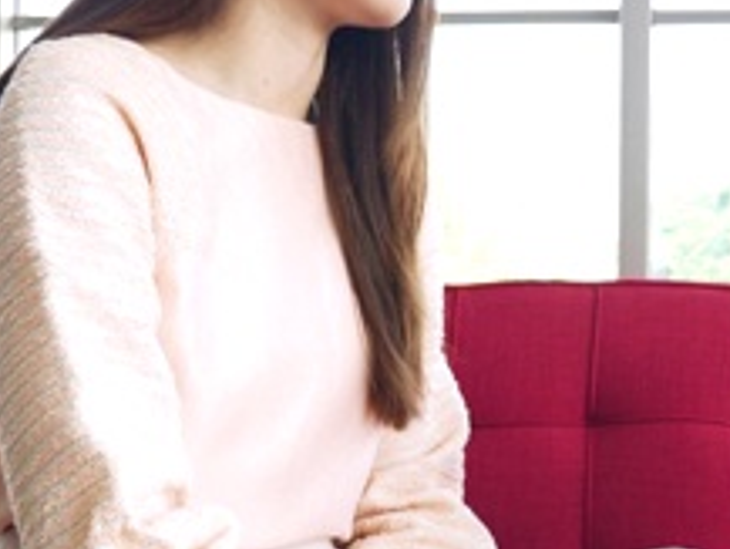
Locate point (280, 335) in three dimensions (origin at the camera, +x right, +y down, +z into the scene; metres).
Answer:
(-0.07, 0.06, 1.41)

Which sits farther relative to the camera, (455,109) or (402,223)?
(455,109)

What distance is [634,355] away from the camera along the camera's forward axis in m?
2.19

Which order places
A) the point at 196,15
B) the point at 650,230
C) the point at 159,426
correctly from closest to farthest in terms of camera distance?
the point at 159,426 → the point at 196,15 → the point at 650,230

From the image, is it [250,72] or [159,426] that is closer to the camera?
[159,426]

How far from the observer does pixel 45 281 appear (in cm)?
120

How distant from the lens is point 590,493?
214 centimetres

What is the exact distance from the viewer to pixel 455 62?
3730mm

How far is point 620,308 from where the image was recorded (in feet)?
7.35

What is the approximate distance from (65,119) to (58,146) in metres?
0.03

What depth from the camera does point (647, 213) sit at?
11.5ft

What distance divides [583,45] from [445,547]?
90.8 inches

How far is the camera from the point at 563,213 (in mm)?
3610

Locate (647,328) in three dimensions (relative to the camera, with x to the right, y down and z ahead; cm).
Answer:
(41, 8, 221)

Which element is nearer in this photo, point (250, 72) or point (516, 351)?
point (250, 72)

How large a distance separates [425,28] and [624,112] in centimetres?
200

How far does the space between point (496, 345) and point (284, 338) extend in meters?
0.89

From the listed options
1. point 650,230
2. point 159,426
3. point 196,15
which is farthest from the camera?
point 650,230

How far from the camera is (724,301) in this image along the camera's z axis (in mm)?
2221

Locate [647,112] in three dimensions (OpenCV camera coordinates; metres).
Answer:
(0.65, -0.37, 3.54)

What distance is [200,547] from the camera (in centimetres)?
114

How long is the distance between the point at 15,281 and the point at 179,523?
0.23 metres

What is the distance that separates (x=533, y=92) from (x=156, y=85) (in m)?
2.37
